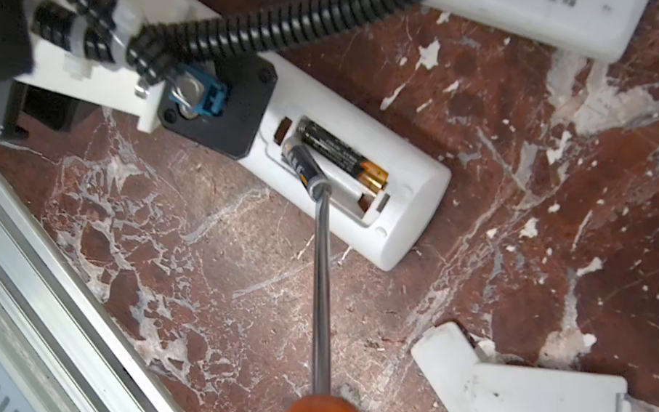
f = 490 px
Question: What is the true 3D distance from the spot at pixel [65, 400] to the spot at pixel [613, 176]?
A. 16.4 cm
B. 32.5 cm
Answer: B

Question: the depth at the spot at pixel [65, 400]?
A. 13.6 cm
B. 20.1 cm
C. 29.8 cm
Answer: C

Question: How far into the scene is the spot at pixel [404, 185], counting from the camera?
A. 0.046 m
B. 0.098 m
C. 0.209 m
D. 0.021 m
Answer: C

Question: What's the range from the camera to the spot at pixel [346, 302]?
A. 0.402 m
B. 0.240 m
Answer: B

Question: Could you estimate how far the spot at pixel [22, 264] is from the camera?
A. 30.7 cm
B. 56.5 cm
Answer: A

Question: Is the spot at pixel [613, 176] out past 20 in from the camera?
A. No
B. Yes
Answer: A

